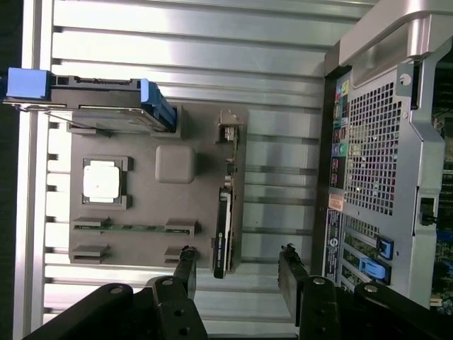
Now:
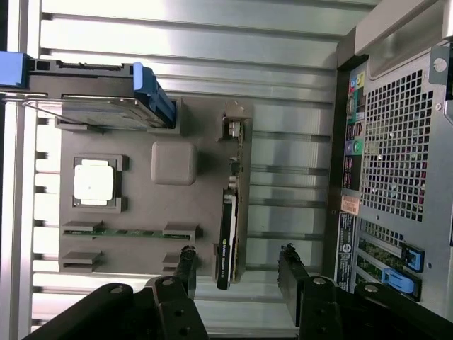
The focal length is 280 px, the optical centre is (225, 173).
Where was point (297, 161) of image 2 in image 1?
[288, 162]
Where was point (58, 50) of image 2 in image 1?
[68, 60]
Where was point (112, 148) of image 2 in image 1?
[118, 150]
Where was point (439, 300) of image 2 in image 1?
[404, 283]
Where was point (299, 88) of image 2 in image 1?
[290, 94]
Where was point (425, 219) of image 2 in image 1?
[394, 214]
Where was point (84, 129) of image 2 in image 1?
[93, 133]
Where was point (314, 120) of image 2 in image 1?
[304, 124]
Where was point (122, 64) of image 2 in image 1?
[131, 79]
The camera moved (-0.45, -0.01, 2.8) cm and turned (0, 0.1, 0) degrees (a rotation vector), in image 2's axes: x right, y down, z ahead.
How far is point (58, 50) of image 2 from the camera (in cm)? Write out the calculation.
In image 1: (68, 60)
Lens distortion: small
Without the rotation = (68, 60) rotated by (0, -0.1, 0) degrees = (67, 60)
Parallax in y = 60 − 50 = 10 px
Pixels from centre = 60 − 173 = -113 px
Depth = (focal length × move down − pixels from centre × move ahead) ÷ parallax = (280 × (-0.01) − (-113) × 2.8) ÷ 10 = (-2.8 − (-316.4)) ÷ 10 = 313.6 ÷ 10 = 31.4 cm
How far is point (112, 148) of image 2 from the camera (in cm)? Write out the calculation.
In image 1: (118, 150)
Lens distortion: small
Without the rotation = (118, 150) rotated by (0, -0.1, 0) degrees = (117, 150)
Parallax in x = 117 − 112 = 5 px, too small to triangulate
Depth by eye ≈ 31.8 cm
